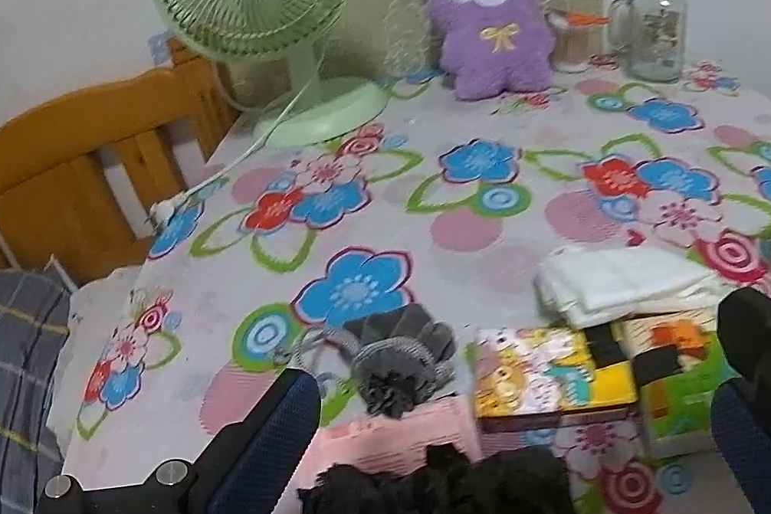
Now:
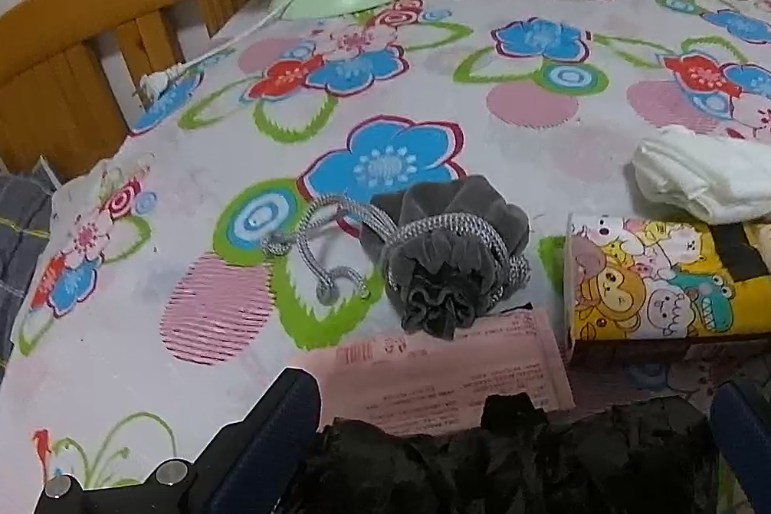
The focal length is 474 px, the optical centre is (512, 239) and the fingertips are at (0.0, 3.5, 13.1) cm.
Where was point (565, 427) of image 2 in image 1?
[471, 465]
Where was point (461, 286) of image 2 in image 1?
[401, 385]
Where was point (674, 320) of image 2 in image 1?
[545, 400]
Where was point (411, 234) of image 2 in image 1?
[367, 353]
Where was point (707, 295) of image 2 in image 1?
[572, 380]
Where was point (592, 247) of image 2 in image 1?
[491, 352]
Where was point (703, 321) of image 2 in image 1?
[567, 399]
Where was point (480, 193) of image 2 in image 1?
[416, 318]
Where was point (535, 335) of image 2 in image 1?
[456, 414]
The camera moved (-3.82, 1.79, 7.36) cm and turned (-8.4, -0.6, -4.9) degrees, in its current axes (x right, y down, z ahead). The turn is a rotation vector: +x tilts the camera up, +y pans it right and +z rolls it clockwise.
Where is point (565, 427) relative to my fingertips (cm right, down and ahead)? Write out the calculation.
Match in image 1: (471, 465)
Lens distortion: too large to triangulate
Depth by eye ≈ 10.5 cm
Right of the camera ≈ 1.2 cm
Down from the camera ≈ 4.5 cm
Offset = (right, down, depth) − fingertips = (1.2, 4.5, 10.5) − (0.0, 3.5, 13.1) = (1.2, 1.0, -2.6) cm
Between the fingers? maybe
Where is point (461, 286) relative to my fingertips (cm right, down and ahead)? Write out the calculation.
Match in image 1: (401, 385)
Lens distortion: too large to triangulate
Depth by eye ≈ 14.3 cm
Right of the camera = (x − centre x) × depth ÷ focal length = (461 − 512) × 14.3 ÷ 474 = -1.5 cm
Down from the camera = (y − centre y) × depth ÷ focal length = (286 − 239) × 14.3 ÷ 474 = 1.4 cm
Offset = (right, down, depth) − fingertips = (-1.5, 1.4, 14.3) − (0.0, 3.5, 13.1) = (-1.5, -2.1, 1.2) cm
Between the fingers? no
